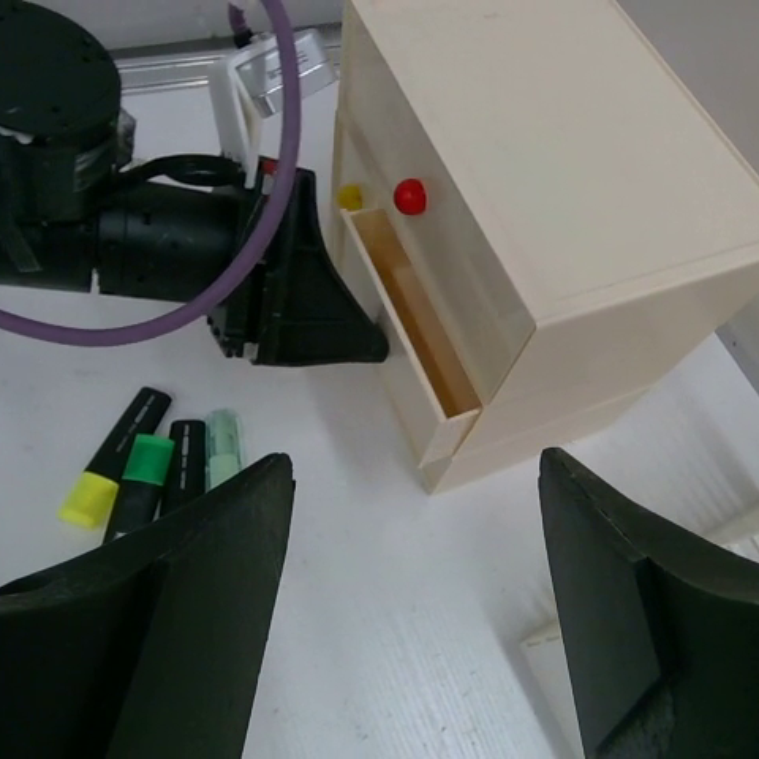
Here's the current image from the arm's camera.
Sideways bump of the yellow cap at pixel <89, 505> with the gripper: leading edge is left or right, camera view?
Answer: left
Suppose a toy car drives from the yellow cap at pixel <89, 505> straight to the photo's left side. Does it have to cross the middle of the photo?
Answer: no
